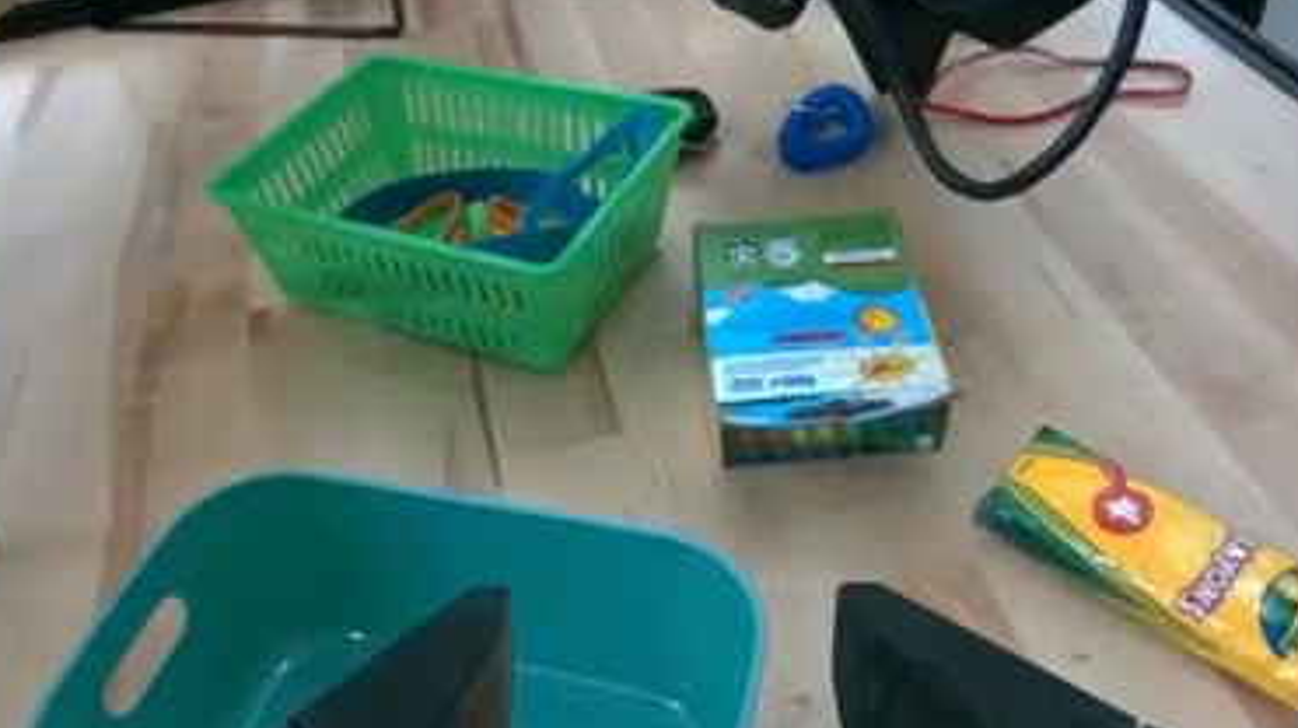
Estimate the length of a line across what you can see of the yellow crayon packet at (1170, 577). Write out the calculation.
Actual size ≈ 3.3 cm
Opposite edges: (1148, 623), (1203, 513)
Apparent size = √((1203 − 1148)² + (623 − 513)²) = 123 px
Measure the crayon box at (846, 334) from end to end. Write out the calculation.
Actual size ≈ 7.2 cm
Opposite edges: (707, 347), (933, 326)
Apparent size = √((933 − 707)² + (347 − 326)²) = 227 px
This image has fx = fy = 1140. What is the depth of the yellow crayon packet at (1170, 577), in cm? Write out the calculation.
Distance = focal length × actual size / apparent size = 1140 × 3.3 / 123 = 30.6 cm
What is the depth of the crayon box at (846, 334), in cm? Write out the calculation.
Distance = focal length × actual size / apparent size = 1140 × 7.2 / 227 = 36.2 cm
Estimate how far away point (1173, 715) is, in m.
0.285
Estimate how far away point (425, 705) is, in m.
0.077
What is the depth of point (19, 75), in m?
0.642
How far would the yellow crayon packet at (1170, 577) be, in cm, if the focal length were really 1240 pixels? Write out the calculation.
Distance = focal length × actual size / apparent size = 1240 × 3.3 / 123 = 33.3 cm
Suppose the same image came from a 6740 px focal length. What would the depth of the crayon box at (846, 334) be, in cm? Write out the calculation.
Distance = focal length × actual size / apparent size = 6740 × 7.2 / 227 = 213.8 cm
